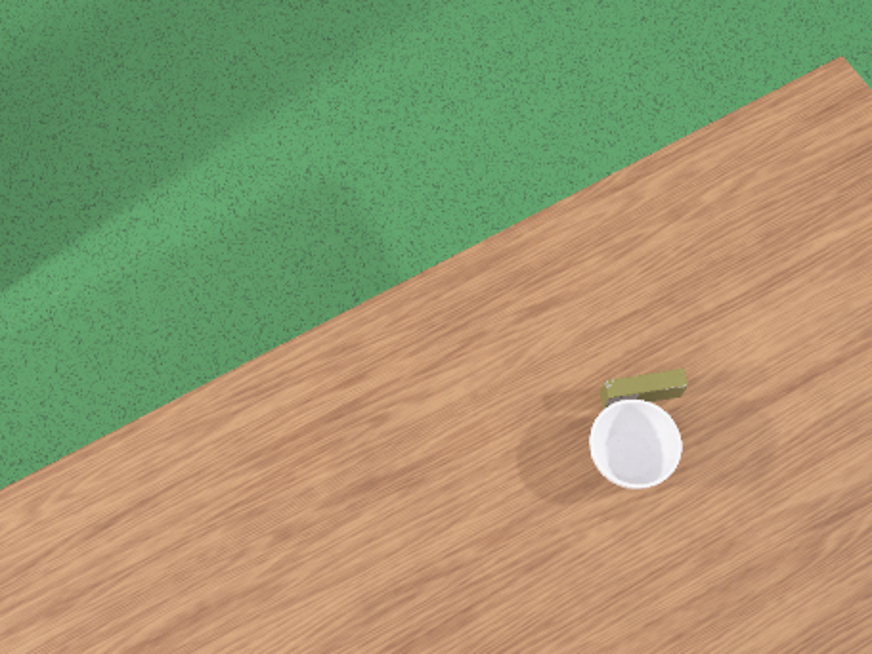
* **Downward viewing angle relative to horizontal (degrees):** 69
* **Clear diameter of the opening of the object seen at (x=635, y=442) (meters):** 0.085
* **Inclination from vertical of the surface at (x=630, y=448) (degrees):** 90
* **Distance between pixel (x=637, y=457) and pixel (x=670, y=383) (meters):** 0.086
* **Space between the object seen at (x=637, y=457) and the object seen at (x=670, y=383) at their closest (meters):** 0.007
